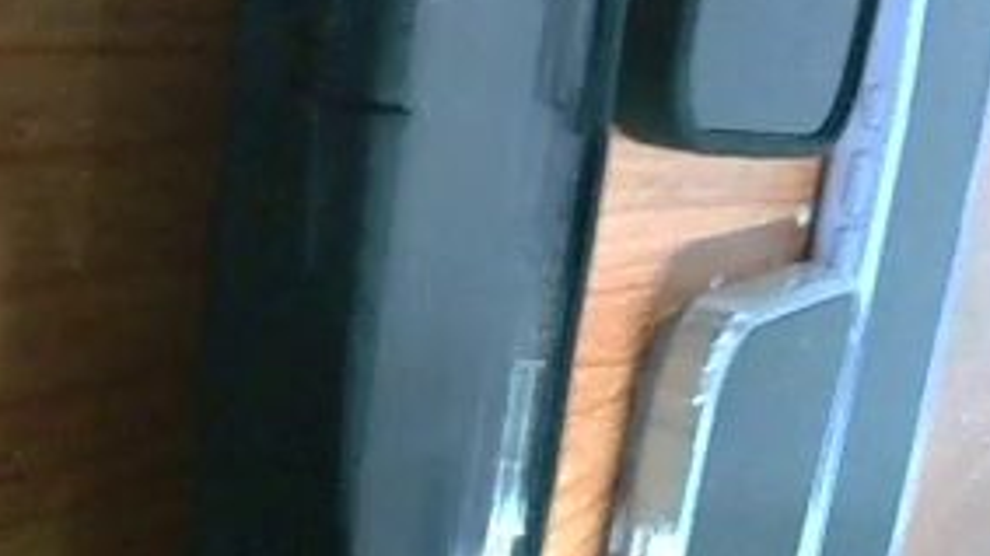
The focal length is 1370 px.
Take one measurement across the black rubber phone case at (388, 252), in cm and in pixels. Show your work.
True size: about 2.8 cm
Edges: (215, 235), (580, 271)
Size in the image = sqrt((580 - 215)^2 + (271 - 235)^2) = 367 px
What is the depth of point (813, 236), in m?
0.256
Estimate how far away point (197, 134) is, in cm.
11.1
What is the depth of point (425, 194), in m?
0.090
